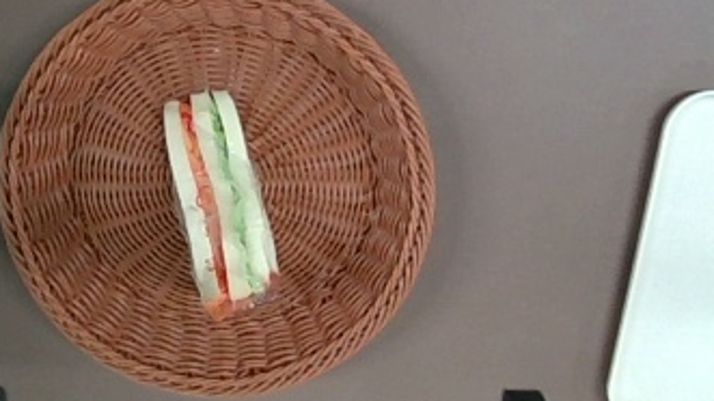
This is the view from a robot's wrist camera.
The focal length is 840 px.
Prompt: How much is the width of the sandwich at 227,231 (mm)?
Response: Approximately 50 mm.

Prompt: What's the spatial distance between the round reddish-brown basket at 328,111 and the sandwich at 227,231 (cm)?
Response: About 12.1 cm, straight-line.

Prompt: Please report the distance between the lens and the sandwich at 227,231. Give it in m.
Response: I'd estimate 0.515 m.

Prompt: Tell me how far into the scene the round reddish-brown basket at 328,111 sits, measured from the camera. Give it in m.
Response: Maybe 0.585 m.

